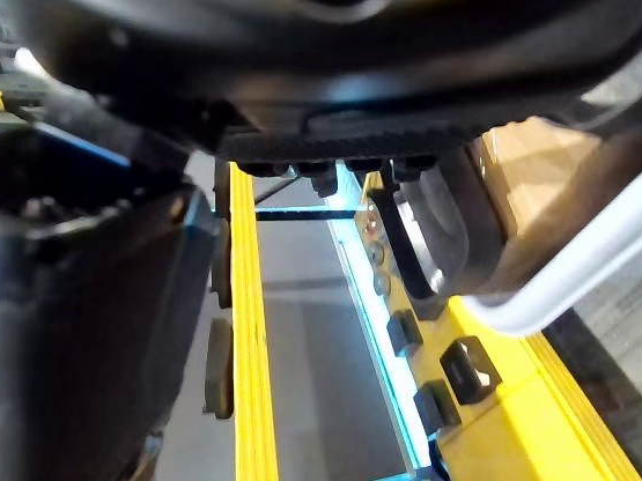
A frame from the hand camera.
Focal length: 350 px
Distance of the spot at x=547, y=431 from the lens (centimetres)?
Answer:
60.2 centimetres
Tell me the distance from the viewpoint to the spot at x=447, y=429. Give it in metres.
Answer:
0.874 metres
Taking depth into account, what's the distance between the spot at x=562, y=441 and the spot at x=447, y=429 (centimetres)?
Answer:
34.1 centimetres
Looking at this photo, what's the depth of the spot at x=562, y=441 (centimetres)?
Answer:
57.5 centimetres
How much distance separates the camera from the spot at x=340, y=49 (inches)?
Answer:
1.8 inches
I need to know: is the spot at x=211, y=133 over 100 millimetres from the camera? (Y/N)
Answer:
N
